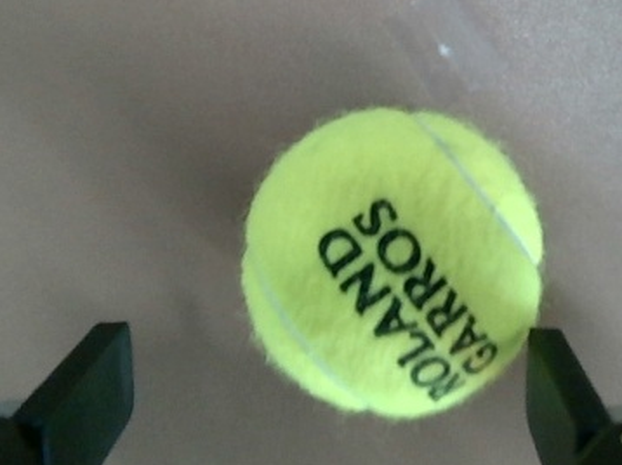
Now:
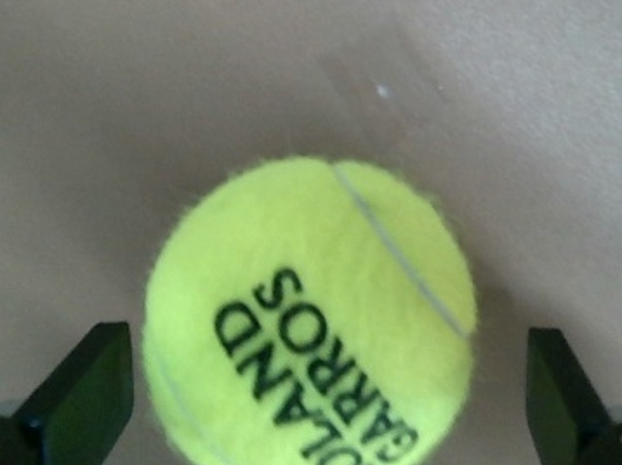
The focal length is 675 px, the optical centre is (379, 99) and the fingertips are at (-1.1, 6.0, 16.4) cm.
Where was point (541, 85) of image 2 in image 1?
[593, 43]
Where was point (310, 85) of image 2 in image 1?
[376, 46]
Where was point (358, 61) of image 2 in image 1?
[421, 22]
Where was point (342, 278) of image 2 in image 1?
[432, 208]
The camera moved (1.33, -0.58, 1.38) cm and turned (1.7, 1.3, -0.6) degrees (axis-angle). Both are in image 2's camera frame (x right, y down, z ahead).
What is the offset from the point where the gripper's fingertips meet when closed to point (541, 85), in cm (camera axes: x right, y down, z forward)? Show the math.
Match in image 1: (593, 43)
Lens distortion: small
Corrected for the turn = (593, 43) rotated by (-1.7, -1.3, 0.6) degrees = (576, 66)
Parallax in x = 576 − 541 = 35 px
Pixels from centre = 576 − 379 = 197 px
Depth = (focal length × move right − pixels from centre × move ahead) ÷ parallax = (675 × 1.33 − 197 × 1.38) ÷ 35 = (897.75 − 271.86) ÷ 35 = 625.89 ÷ 35 = 17.9 cm
Right of the camera = (x − centre x) × depth ÷ focal length = (541 − 379) × 17.9 ÷ 675 = 4.3 cm
Down from the camera = (y − centre y) × depth ÷ focal length = (85 − 99) × 17.9 ÷ 675 = -0.4 cm
Offset = (right, down, depth) − fingertips = (4.3, -0.4, 17.9) − (-1.1, 6.0, 16.4) = (5.4, -6.4, 1.5) cm
Between the fingers? no
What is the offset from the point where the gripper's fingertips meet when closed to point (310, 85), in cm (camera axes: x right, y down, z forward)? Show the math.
Match in image 1: (376, 46)
Lens distortion: small
Corrected for the turn = (376, 46) rotated by (-1.7, -1.3, 0.6) degrees = (361, 66)
Parallax in x = 361 − 310 = 51 px
Pixels from centre = 361 − 379 = -18 px
Depth = (focal length × move right − pixels from centre × move ahead) ÷ parallax = (675 × 1.33 − (-18) × 1.38) ÷ 51 = (897.75 − (-24.84)) ÷ 51 = 922.59 ÷ 51 = 18.1 cm
Right of the camera = (x − centre x) × depth ÷ focal length = (310 − 379) × 18.1 ÷ 675 = -1.9 cm
Down from the camera = (y − centre y) × depth ÷ focal length = (85 − 99) × 18.1 ÷ 675 = -0.4 cm
Offset = (right, down, depth) − fingertips = (-1.9, -0.4, 18.1) − (-1.1, 6.0, 16.4) = (-0.8, -6.4, 1.7) cm
Between the fingers? no
